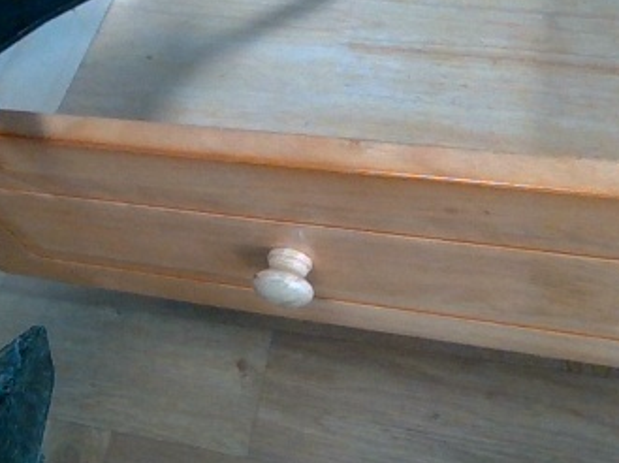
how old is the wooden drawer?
Can't tell its age from a photo.
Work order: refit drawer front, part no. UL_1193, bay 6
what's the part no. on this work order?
UL_1193
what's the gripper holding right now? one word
Nothing
Compute the norm of the vector from the round knob at pixel (x=285, y=275) to the drawer at pixel (x=435, y=38). I need it in centimetres.
Around 18.0 cm.
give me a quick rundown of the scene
A wooden drawer with a pale round knob on its front is seen from above, over a wood-look floor. Dark objects poke into the frame at the top left and lower left, and a soft shadow falls across the wooden surface at the top.
